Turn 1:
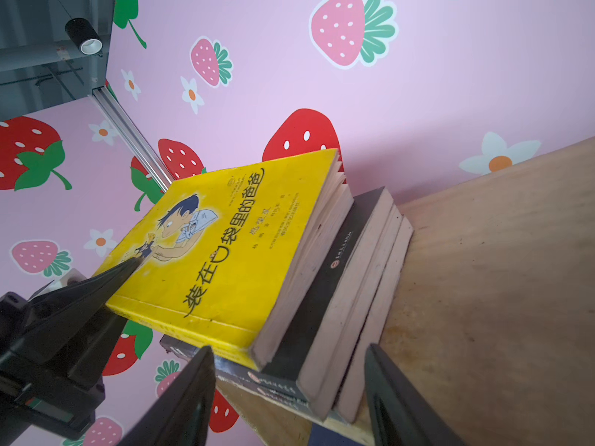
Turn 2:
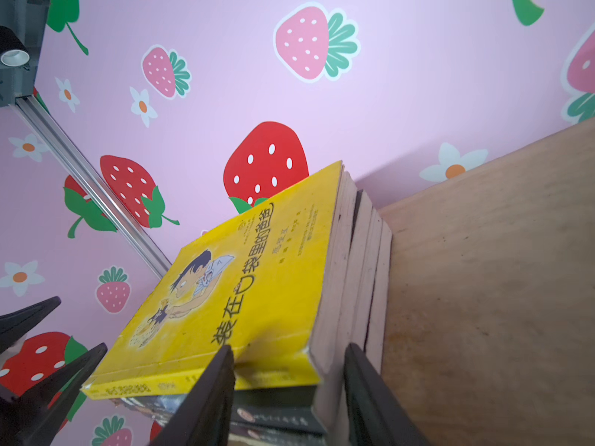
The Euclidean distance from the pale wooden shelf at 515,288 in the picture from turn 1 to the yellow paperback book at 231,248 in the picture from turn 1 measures 14.6 cm.
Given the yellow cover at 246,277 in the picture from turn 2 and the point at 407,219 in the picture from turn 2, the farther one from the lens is the point at 407,219 in the picture from turn 2.
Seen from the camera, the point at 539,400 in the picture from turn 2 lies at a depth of 8.3 cm.
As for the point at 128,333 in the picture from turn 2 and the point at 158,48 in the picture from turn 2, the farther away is the point at 158,48 in the picture from turn 2.
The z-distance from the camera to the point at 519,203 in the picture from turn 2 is 15.3 cm.
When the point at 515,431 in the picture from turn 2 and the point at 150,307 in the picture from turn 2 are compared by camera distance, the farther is the point at 150,307 in the picture from turn 2.
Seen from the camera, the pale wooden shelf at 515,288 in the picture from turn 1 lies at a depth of 12.1 cm.
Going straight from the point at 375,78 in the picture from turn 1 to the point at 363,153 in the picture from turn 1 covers 8.5 cm.
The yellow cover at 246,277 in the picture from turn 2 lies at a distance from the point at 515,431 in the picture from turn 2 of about 11.8 cm.
